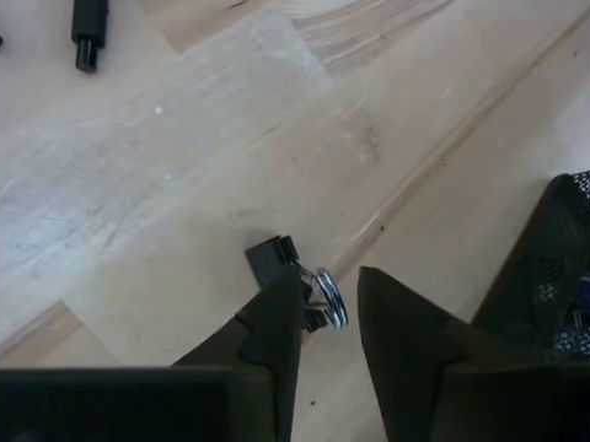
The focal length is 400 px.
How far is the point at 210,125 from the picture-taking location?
0.144 m

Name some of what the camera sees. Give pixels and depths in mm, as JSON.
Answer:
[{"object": "organizer", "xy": [578, 265], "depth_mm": 155}, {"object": "clip", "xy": [275, 260], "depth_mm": 134}]

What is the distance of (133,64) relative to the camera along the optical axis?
0.447 ft

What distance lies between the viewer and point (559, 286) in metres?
0.156

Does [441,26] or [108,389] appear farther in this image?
[441,26]

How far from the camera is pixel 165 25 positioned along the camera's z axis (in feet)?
0.467

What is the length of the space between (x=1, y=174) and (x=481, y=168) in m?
0.193

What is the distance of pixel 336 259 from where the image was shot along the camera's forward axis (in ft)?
0.515

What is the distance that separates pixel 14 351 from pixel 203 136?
8.8cm

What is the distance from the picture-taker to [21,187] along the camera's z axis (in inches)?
4.71

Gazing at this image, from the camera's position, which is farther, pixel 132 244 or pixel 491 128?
pixel 491 128

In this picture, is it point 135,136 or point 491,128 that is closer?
point 135,136

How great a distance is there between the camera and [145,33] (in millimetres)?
139

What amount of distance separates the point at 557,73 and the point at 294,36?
0.165 metres

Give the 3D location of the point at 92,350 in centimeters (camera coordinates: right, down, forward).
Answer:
(-6.2, 3.9, 12.2)

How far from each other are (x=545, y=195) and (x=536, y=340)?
0.092 metres

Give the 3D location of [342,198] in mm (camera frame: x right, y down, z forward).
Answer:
(19, -9, 161)

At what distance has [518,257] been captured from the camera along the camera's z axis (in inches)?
7.37
